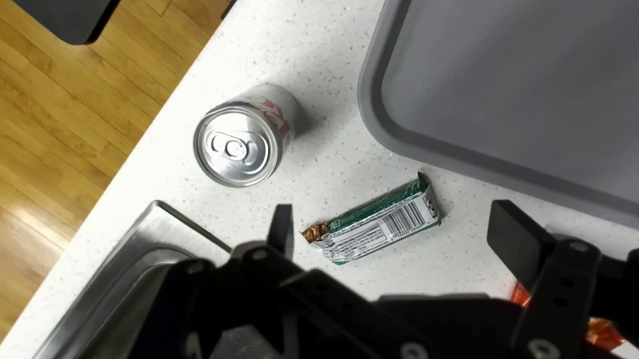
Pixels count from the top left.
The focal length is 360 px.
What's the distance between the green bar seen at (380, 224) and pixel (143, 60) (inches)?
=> 46.0 in
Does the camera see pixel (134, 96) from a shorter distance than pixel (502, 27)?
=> no
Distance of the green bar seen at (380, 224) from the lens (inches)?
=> 13.0 in
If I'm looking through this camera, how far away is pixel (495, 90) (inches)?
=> 11.8 in
